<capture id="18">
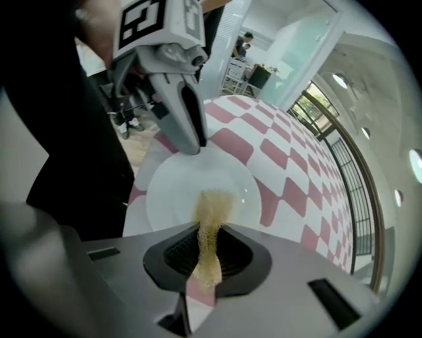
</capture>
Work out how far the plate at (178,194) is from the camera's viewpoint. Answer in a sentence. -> From where the picture was taken, the plate at (178,194) is about 121mm away.
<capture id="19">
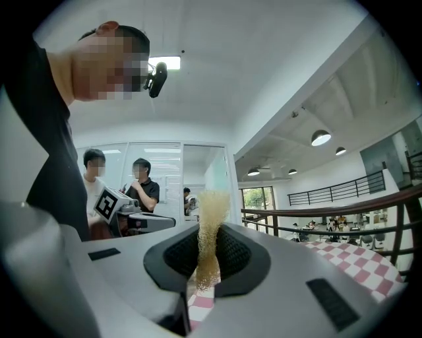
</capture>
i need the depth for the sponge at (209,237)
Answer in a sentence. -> In camera coordinates, the sponge at (209,237) has a depth of 83mm.
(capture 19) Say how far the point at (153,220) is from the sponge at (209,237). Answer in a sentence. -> The straight-line distance between the point at (153,220) and the sponge at (209,237) is 159mm.
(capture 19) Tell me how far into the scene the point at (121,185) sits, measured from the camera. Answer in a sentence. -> The camera is separated from the point at (121,185) by 1361mm.
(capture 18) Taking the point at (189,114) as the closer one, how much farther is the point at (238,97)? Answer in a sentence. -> Subtracting the depth of the point at (189,114) from that of the point at (238,97) gives 190mm.
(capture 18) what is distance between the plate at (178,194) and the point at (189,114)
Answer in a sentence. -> The real-world distance between the plate at (178,194) and the point at (189,114) is approximately 124mm.
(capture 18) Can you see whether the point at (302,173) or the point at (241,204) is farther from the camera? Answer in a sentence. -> For the point at (302,173) versus the point at (241,204), the deeper object is the point at (302,173).
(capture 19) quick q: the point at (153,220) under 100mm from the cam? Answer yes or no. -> No.
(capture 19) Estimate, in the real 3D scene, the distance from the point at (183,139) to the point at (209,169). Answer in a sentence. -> In the real scene, the point at (183,139) and the point at (209,169) are separated by 882mm, point to point.
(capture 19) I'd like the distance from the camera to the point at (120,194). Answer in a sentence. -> Judging by eye, the point at (120,194) is 202mm from the camera.
